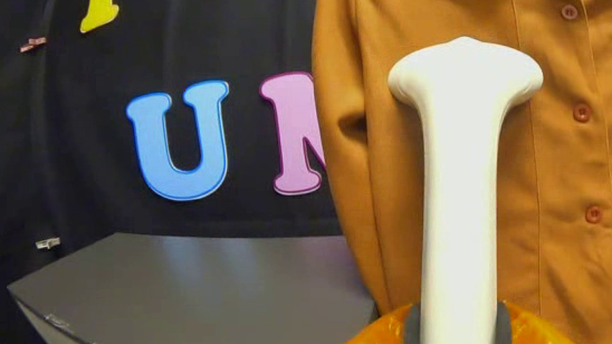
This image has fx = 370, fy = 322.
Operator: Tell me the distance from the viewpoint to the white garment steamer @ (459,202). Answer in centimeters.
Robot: 12.7 cm.
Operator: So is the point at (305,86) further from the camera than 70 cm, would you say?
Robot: Yes.
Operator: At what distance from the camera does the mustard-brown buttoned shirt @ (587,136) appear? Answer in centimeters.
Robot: 22.5 cm.
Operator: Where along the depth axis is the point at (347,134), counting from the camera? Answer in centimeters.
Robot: 28.9 cm.
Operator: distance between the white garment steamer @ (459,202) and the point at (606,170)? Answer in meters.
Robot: 0.206 m.
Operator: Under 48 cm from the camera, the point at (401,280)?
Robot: Yes.
